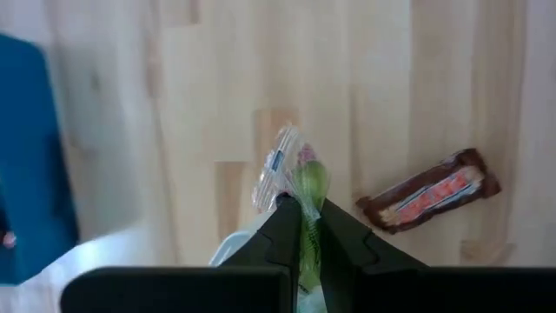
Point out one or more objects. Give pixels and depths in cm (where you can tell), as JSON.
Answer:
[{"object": "small green sweet", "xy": [303, 184]}, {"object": "brown-red mini bar", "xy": [429, 191], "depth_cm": 21.1}]

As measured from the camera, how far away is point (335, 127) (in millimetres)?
240

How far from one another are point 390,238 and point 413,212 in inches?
1.58

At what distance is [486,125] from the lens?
21.2 cm

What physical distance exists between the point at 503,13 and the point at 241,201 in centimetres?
25.4

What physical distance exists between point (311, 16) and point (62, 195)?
0.32m

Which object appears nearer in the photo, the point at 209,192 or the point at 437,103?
the point at 437,103

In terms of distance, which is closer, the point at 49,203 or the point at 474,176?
the point at 474,176

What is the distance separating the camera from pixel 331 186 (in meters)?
0.25

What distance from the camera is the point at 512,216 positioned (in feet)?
0.72

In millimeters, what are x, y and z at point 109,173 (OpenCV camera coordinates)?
(-187, 16, 306)

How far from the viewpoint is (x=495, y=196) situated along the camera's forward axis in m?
0.22

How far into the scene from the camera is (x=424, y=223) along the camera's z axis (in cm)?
23.5

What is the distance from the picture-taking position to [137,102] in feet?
0.93

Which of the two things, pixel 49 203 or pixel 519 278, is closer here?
pixel 519 278

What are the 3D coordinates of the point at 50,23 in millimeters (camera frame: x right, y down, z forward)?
(-240, -142, 291)

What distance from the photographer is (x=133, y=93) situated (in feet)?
0.92

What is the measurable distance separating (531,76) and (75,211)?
45.6 cm
